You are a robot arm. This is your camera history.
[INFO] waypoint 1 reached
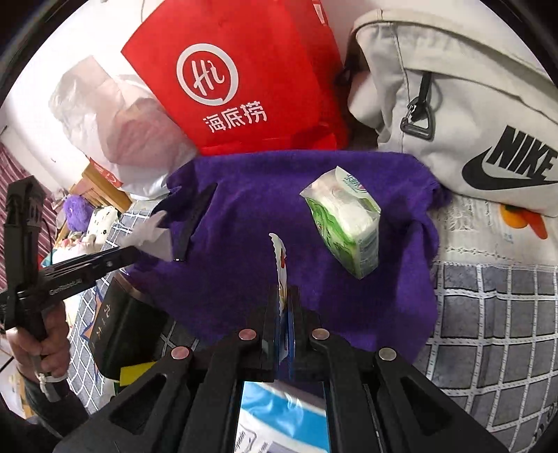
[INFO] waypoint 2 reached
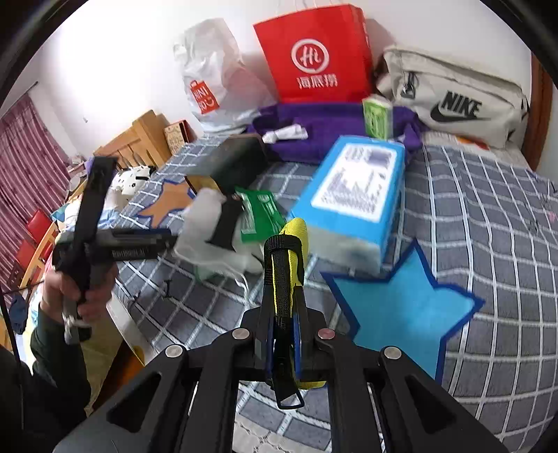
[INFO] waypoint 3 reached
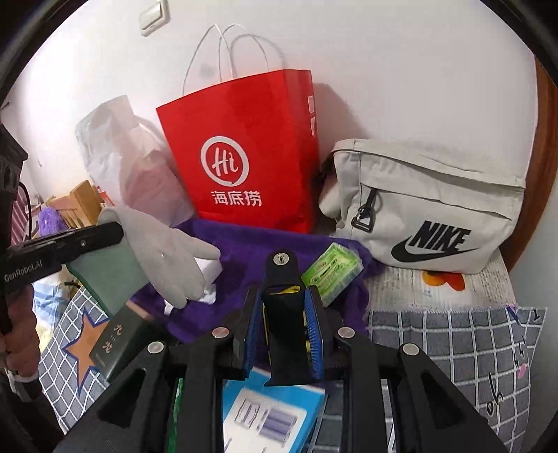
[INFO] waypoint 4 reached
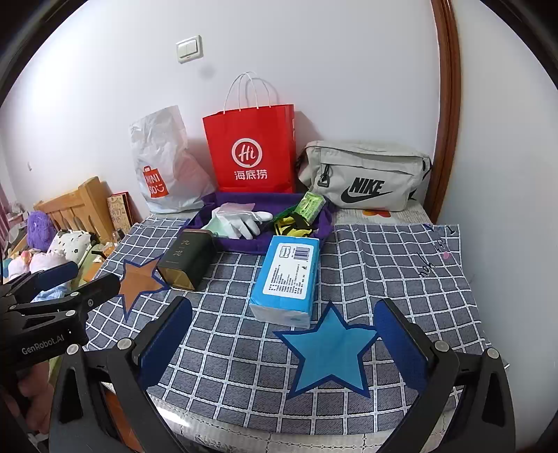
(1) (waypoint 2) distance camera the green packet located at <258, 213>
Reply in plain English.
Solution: The green packet located at <258, 213> lies at roughly 24.4 cm from the camera.
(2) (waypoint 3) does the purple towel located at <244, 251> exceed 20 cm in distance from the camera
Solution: Yep
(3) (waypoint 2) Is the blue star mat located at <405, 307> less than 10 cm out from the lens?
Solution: Nope
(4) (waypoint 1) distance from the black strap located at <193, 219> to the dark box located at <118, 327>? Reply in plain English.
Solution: From the black strap located at <193, 219> to the dark box located at <118, 327> it is 17.3 cm.
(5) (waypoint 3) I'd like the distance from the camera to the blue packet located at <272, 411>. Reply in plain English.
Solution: The estimated depth of the blue packet located at <272, 411> from the camera is 14.0 cm.
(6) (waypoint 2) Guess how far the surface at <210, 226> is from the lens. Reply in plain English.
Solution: The camera is separated from the surface at <210, 226> by 22.1 cm.
